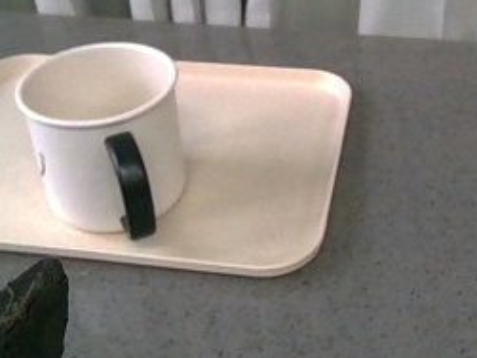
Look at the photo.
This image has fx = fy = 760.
the mug length (metres) = 0.121
the mug breadth (metres) = 0.084
camera-to-mug distance (metres) = 0.432
